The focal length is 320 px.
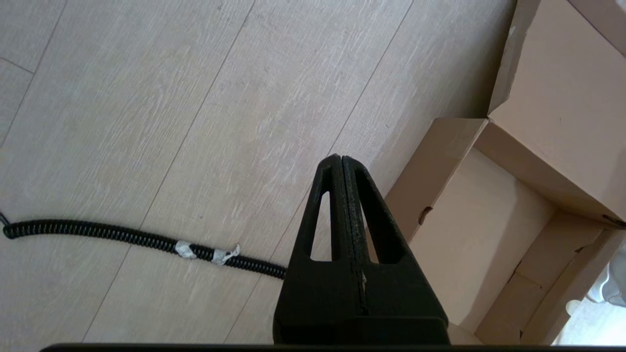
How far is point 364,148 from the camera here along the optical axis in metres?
0.52

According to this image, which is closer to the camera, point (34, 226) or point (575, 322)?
point (34, 226)

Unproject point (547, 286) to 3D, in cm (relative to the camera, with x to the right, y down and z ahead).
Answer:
(41.9, 19.1, 54.8)

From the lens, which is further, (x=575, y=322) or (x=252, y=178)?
(x=575, y=322)

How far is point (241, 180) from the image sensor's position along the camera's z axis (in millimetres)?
507

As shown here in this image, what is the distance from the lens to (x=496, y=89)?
1.372 feet

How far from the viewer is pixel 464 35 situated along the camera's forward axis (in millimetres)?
504

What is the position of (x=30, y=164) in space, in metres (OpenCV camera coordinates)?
(-0.413, -0.021, 0.459)

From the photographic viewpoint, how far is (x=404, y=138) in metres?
0.53

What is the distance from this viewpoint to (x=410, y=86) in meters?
0.51

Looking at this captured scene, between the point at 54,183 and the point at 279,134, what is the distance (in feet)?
1.13

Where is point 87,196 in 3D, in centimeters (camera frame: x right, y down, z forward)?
(-34.3, 2.7, 47.9)

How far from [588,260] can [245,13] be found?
2.204 ft

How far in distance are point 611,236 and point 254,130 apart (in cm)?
59.9

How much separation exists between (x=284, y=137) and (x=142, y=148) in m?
0.22

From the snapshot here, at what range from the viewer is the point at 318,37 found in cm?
47.6

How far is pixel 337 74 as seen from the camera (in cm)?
49.1

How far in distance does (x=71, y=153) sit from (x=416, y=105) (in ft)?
1.77

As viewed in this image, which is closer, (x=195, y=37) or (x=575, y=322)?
(x=195, y=37)

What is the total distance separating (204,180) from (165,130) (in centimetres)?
9.5

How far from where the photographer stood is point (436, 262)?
1.913 ft
